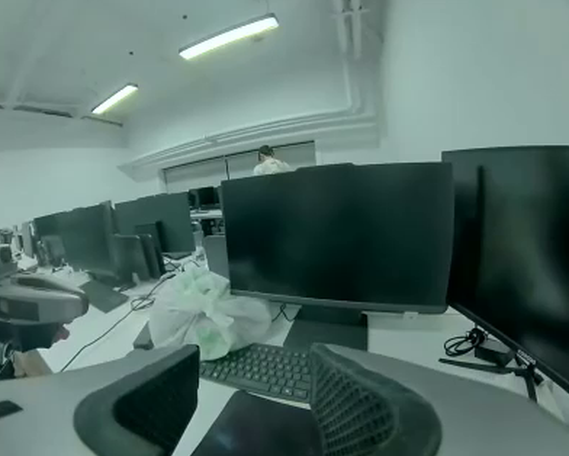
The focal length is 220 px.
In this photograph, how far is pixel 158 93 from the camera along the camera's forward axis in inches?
134.21

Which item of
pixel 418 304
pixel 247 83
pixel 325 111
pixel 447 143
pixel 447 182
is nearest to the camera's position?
pixel 447 182

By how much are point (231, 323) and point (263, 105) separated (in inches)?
135.26

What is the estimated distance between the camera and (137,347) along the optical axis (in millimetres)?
489

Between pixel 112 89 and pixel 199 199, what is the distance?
266.3cm

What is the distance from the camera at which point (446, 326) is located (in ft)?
1.744

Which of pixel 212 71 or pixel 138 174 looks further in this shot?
pixel 138 174

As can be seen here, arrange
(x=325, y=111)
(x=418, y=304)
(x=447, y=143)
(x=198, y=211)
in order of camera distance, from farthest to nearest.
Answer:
(x=198, y=211)
(x=325, y=111)
(x=447, y=143)
(x=418, y=304)

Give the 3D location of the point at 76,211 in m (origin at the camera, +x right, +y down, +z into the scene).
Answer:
(-1.029, -0.095, 0.809)

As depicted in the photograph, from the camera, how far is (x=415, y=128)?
1.590m

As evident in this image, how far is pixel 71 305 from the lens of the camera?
0.147 m

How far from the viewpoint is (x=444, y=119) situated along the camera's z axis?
1.031 metres

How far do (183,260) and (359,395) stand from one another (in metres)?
1.330

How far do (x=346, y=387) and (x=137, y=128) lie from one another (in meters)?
5.438

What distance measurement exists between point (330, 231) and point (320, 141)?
3.239 m

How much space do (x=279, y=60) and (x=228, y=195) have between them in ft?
11.219

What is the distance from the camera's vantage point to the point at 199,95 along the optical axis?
3.366m

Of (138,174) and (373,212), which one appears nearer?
(373,212)

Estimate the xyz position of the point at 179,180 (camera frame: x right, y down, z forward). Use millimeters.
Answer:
(-2282, -1056, 4400)

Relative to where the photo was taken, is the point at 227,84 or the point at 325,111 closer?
the point at 325,111

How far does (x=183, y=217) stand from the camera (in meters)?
1.053

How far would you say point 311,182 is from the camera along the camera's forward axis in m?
0.487

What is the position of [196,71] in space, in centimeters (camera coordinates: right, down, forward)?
(-139.9, -264.2, 305.4)
